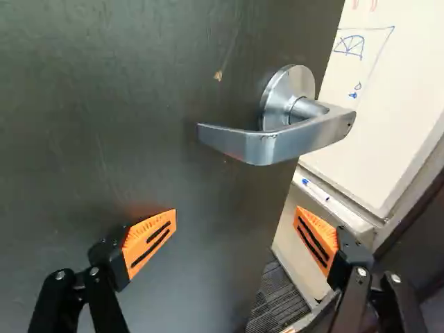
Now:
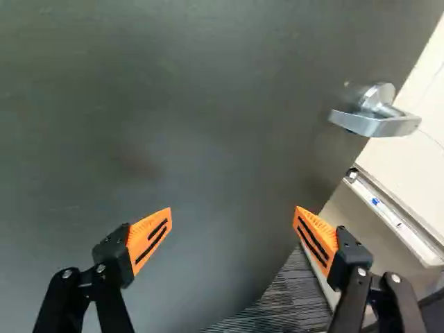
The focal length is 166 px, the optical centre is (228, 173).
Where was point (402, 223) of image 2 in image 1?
[329, 197]
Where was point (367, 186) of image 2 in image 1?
[297, 169]
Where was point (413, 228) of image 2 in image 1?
[339, 199]
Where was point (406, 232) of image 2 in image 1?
[335, 204]
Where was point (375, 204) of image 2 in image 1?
[305, 184]
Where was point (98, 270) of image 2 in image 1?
on the gripper
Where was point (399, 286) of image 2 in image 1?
on the gripper
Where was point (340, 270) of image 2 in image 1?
on the gripper
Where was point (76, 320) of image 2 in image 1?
on the gripper
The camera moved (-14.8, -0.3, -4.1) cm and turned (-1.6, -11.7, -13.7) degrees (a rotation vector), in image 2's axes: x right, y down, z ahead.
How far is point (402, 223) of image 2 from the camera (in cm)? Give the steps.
Same point in image 1: (329, 197)
Lens distortion: too large to triangulate
Depth by eye ≈ 55.6 cm
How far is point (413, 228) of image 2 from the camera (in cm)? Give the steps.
Same point in image 1: (339, 199)
Lens distortion: too large to triangulate
Depth by eye ≈ 53.3 cm
